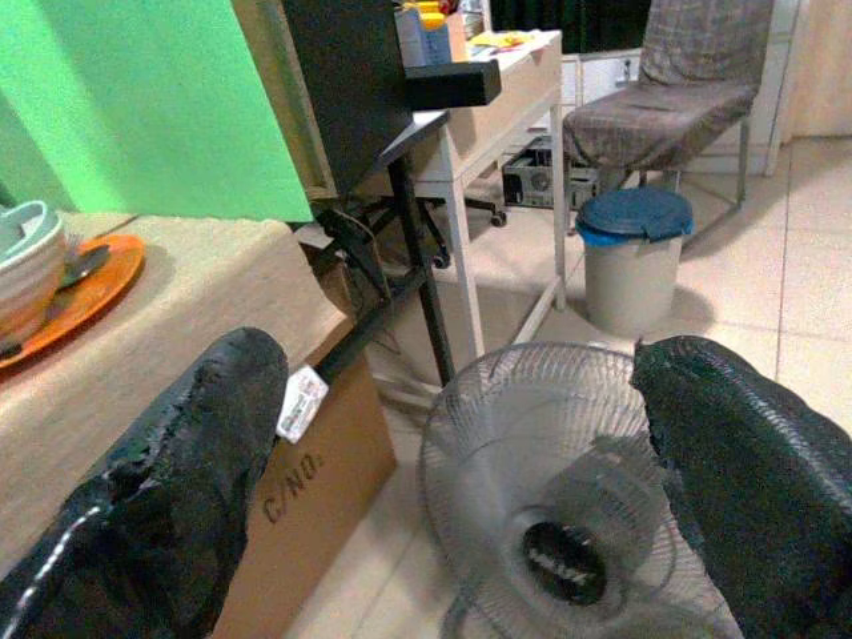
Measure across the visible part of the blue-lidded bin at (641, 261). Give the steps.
True size ≈ 19.9 cm
Edge pixels: (585, 269), (680, 257)
Apparent size = √((680 − 585)² + (269 − 257)²) = 96 px
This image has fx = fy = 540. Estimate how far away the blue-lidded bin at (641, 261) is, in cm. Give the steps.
Depth = focal length × true size ÷ apparent size = 540 × 19.9 ÷ 96 = 111.9 cm
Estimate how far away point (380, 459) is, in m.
1.015
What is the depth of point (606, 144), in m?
1.392
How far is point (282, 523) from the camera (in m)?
0.803
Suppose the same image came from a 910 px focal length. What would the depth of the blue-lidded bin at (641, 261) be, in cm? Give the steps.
Depth = focal length × true size ÷ apparent size = 910 × 19.9 ÷ 96 = 188.6 cm
